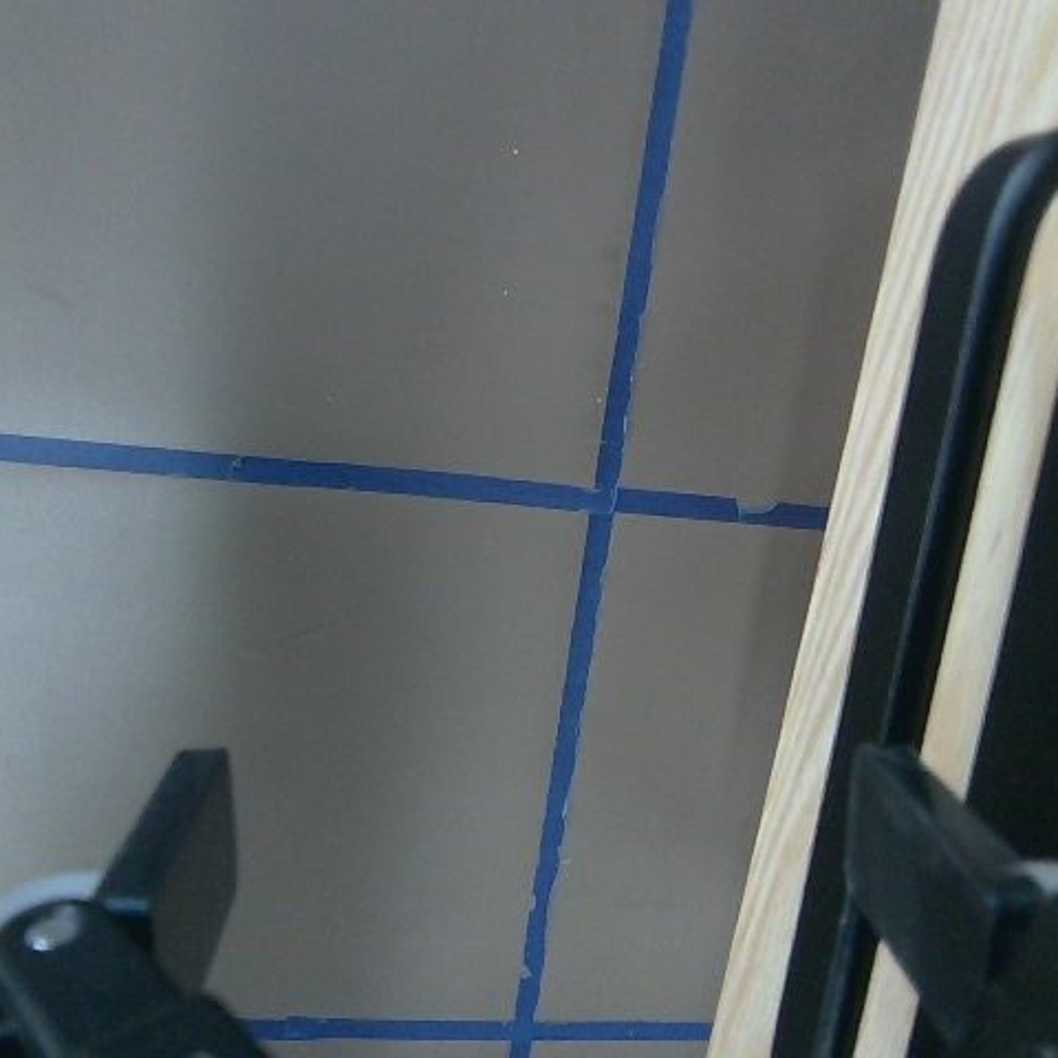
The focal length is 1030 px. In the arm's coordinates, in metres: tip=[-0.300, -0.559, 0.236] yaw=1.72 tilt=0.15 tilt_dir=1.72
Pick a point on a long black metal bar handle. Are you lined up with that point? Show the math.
Long black metal bar handle: at (1003, 199)
Going straight down, the gripper lands at: (415, 504)
Gap right in the picture: about 0.056 m
Gap up in the picture: about 0.083 m
Picture right, in the arm's axes = (cos(yaw), sin(yaw)) = (cos(1.72), sin(1.72)) = (-0.149, 0.989)
Picture up, in the arm's axes = (-sin(yaw), cos(yaw)) = (-0.989, -0.149)
Move = gap right * picture right + gap up * picture up = 0.056 * (-0.149, 0.989) + 0.083 * (-0.989, -0.149) = (-0.090, 0.043) m
New position = tip + move = (-0.300, -0.559) + (-0.090, 0.043) = (-0.390, -0.516) m
Distance to move = sqrt((-0.090)^2 + 0.043^2) = 0.100 m
Lined up (within 0.02 m)? 0.100 >= 0.02, so no
